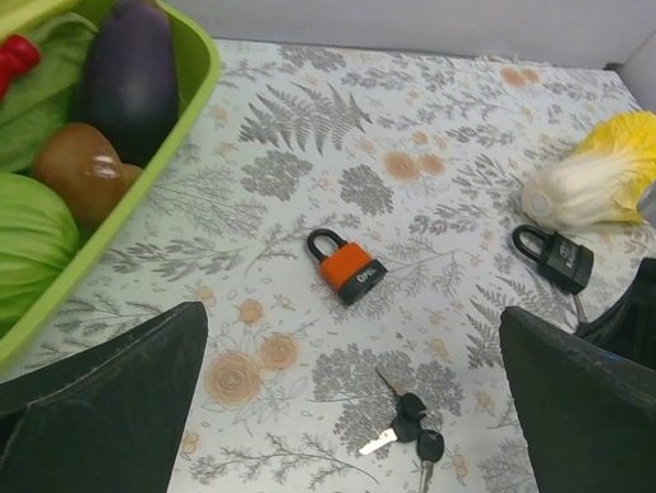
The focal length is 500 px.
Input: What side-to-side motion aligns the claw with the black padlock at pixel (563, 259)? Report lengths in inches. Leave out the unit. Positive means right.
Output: +8.4
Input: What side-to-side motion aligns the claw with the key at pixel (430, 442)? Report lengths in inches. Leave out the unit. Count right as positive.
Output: +2.3
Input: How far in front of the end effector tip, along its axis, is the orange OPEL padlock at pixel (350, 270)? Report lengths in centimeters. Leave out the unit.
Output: 17.8
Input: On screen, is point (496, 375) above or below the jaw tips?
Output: below
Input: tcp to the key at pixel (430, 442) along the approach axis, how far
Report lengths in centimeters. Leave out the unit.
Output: 5.5
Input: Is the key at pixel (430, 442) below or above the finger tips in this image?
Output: below
